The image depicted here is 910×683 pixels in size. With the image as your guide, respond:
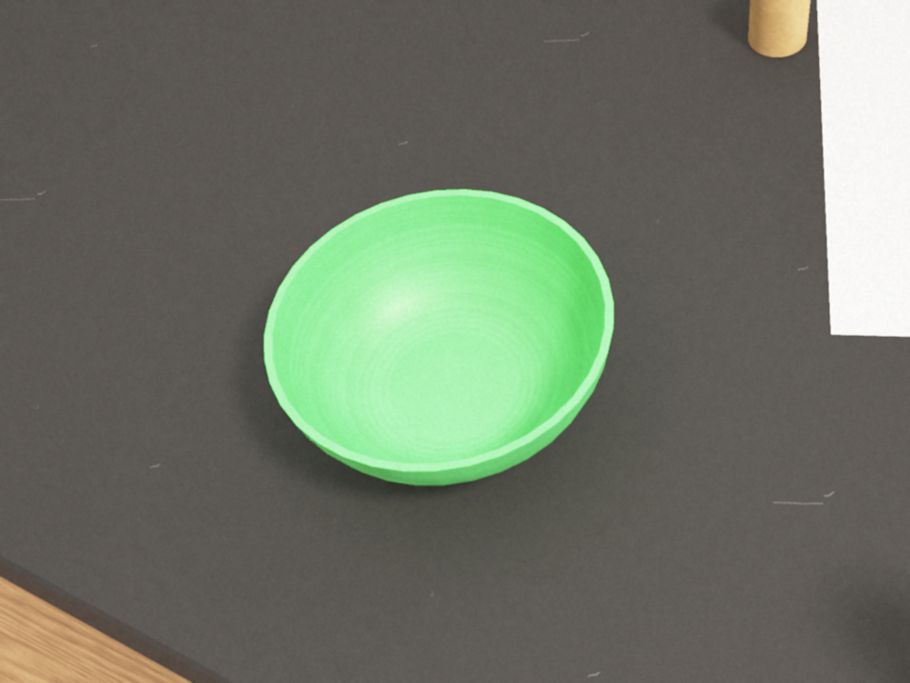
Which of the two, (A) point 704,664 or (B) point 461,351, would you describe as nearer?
(A) point 704,664

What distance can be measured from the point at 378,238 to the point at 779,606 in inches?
8.41

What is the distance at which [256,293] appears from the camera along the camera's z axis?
22.28 inches

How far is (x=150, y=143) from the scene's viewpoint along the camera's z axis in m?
0.634

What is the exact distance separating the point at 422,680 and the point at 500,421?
0.107m

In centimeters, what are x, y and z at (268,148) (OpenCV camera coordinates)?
(-9.0, -9.3, 62.1)

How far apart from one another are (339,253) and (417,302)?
0.040 m

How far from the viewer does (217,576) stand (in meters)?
0.484

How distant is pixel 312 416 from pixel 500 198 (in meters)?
0.116

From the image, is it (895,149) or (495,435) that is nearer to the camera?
(495,435)

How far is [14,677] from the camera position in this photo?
1521 mm

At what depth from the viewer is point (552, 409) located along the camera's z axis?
1.618 feet

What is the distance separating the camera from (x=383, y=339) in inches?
20.97

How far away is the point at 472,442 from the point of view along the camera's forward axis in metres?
0.498

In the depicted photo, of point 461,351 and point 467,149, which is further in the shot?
point 467,149

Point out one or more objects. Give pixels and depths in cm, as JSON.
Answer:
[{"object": "bowl", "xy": [440, 336], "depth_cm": 53.2}]

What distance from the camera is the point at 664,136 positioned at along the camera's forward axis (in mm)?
589

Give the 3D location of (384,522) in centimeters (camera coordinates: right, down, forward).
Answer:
(-2.7, 6.9, 48.8)
